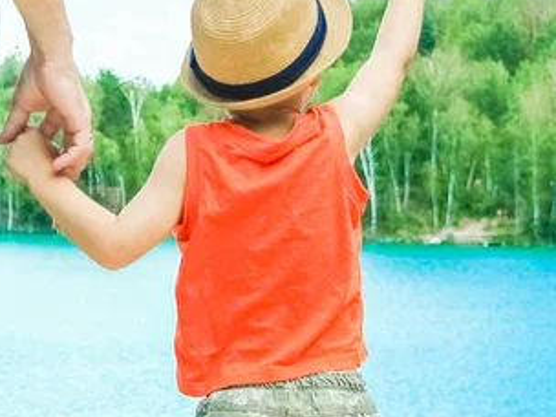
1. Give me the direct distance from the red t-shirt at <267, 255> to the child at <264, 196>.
0.08 m
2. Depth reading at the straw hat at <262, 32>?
3.26 m
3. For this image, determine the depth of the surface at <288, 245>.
3.17 m
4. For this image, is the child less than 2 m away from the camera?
no
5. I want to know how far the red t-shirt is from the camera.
3.17 m
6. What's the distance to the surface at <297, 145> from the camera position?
3.22 m
